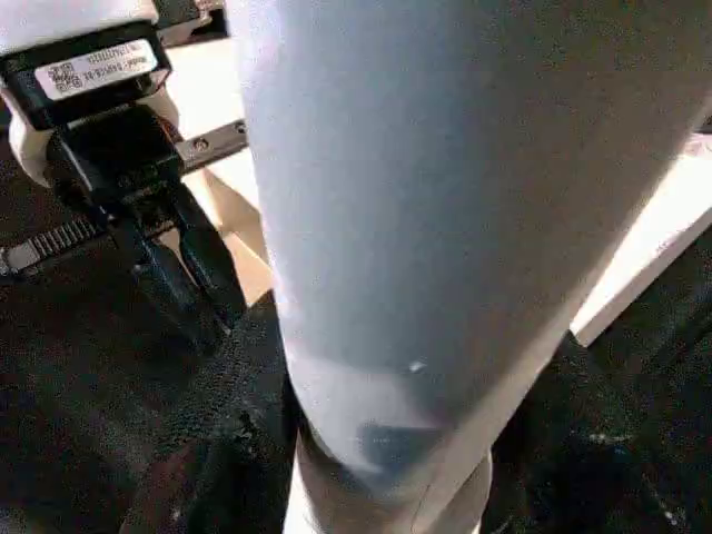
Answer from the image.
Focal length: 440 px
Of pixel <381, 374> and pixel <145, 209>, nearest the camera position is pixel <381, 374>.
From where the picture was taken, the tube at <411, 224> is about 48 mm away.
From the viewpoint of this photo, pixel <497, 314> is 55 mm away.
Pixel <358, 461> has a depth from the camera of 76 mm.
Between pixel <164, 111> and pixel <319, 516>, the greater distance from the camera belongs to pixel <164, 111>.
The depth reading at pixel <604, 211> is 49 mm.
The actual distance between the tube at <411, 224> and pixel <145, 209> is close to 186 mm.
